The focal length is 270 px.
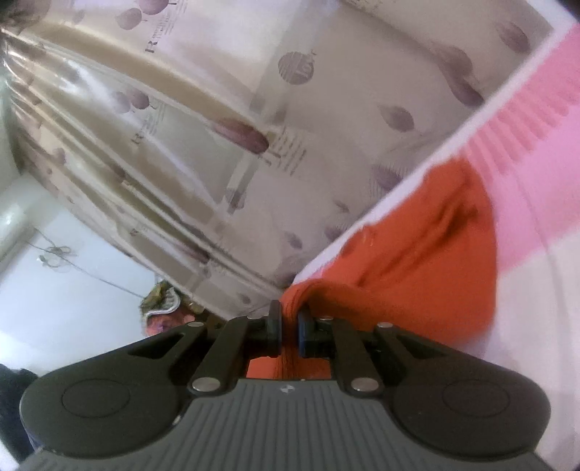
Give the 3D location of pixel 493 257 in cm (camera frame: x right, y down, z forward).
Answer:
(20.2, 1.4, 20.2)

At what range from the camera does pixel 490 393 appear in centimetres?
4.3

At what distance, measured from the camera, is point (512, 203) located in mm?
215

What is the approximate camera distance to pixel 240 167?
739 mm

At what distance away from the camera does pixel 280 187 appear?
734 millimetres

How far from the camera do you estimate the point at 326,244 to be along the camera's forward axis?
829mm

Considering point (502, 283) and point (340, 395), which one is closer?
point (340, 395)

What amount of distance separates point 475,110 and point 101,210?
165.6 centimetres

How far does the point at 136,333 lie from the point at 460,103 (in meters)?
1.893

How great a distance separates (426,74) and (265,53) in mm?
332

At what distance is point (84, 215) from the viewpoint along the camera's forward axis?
1.376m

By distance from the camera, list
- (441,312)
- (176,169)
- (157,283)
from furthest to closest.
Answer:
(157,283), (176,169), (441,312)

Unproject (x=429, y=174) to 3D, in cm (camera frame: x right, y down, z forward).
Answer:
(25.5, -12.1, 41.1)

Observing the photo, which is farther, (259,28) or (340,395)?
(259,28)

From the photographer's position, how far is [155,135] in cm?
77.3

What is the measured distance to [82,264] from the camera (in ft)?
4.945

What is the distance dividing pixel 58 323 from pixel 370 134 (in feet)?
6.727

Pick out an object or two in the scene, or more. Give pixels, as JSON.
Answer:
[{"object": "sheet", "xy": [526, 203]}]
